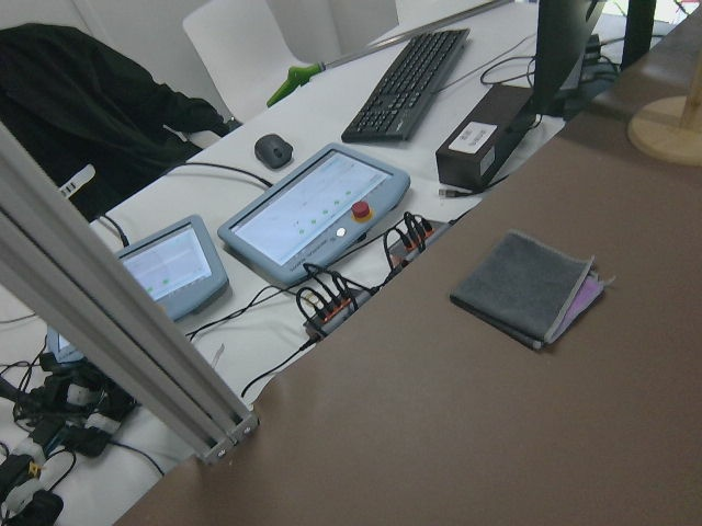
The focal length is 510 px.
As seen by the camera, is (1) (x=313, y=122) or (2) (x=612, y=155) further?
(1) (x=313, y=122)

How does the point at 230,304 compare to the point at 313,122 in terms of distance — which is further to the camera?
the point at 313,122

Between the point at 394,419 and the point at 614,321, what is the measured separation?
0.258 meters

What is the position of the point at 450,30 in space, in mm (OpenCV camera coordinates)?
(259, -620, 1338)

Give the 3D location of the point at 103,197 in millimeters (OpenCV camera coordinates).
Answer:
(-676, -186, 1390)

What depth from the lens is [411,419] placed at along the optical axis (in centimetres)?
52.0

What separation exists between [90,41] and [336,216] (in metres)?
1.034

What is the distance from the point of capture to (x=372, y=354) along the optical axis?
1.936 ft

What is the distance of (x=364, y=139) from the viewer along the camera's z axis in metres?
1.050

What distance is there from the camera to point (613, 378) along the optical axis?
500 mm

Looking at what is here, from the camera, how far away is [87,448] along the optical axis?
0.662 m

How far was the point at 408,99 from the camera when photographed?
1.104 meters

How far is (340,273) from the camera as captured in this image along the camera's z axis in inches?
31.57

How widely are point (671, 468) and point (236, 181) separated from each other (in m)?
0.905

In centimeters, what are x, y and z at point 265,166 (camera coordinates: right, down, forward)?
(-18.4, -21.5, 109.6)

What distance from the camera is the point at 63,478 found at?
0.666 meters

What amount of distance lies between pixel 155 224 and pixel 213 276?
277mm

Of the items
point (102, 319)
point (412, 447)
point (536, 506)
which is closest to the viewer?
point (102, 319)

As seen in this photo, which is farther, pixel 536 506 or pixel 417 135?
pixel 417 135

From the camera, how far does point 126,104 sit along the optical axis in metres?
1.492

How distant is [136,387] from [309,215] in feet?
1.736

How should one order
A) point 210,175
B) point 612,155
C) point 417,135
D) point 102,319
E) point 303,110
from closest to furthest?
point 102,319 < point 612,155 < point 417,135 < point 210,175 < point 303,110

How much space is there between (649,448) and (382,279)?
0.412 m
